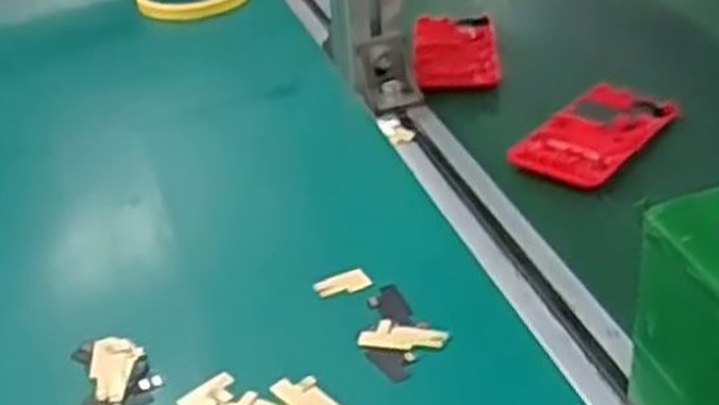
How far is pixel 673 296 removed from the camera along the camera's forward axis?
1.205 feet

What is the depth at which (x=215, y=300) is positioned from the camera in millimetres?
1150

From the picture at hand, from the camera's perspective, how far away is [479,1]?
0.82 m

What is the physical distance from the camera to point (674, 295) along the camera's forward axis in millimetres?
366

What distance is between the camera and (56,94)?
956 mm

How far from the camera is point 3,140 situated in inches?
40.67

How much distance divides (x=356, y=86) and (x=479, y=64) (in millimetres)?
87

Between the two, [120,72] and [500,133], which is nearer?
[500,133]

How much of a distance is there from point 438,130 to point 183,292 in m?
0.60

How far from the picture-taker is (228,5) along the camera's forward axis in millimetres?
814

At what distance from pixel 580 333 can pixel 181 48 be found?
50.5 cm

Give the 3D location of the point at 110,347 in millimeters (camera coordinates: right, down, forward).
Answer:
(-117, 68, 483)

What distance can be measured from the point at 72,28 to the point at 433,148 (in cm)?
39.4

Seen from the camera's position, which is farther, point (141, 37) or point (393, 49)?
point (141, 37)

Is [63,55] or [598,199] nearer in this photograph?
[598,199]

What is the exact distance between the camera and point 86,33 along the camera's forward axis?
2.858ft

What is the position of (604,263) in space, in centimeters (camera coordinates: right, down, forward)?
(14.0, 3.5, 56.0)

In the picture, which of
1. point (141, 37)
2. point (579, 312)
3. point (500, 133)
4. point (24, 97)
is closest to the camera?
point (579, 312)

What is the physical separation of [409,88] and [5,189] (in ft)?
1.95

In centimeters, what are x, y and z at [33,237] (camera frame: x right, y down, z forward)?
(-35.8, 3.8, 113.4)

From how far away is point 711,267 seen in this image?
33.8cm

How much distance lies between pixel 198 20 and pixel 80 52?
0.14 m

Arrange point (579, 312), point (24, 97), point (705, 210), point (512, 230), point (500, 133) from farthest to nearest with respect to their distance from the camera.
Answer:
point (24, 97), point (500, 133), point (512, 230), point (579, 312), point (705, 210)
